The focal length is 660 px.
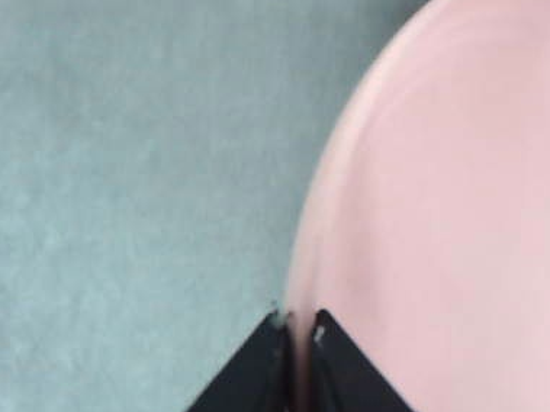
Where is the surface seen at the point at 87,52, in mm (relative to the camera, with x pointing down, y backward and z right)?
(-103, -442, -125)

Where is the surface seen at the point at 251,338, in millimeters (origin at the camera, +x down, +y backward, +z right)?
(22, -111, -4)

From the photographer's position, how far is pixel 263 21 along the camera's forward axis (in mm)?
405

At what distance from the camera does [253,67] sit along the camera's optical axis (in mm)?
406

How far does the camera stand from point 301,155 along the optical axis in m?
0.40

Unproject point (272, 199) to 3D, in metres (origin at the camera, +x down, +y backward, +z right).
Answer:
(-0.004, -0.400, -0.002)

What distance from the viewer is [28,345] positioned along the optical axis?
0.45 m

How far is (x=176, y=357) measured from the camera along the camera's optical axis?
1.367ft

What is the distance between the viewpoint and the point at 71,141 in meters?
0.44

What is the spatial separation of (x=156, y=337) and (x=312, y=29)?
0.21m

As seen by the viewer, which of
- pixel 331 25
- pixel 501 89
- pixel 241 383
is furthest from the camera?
pixel 331 25

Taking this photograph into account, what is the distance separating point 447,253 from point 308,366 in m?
0.08

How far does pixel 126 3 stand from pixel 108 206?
0.441 feet

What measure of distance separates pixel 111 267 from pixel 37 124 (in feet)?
0.37

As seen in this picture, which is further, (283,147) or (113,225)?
(113,225)

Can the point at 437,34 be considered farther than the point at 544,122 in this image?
No

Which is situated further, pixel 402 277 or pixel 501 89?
pixel 501 89

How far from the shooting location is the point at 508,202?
0.646 feet

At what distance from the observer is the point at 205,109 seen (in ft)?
1.36

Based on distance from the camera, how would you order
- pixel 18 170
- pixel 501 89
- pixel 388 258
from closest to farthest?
pixel 388 258 → pixel 501 89 → pixel 18 170

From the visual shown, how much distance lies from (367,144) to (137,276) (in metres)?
0.29

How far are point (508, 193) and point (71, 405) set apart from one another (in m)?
0.34

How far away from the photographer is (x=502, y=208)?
195 mm
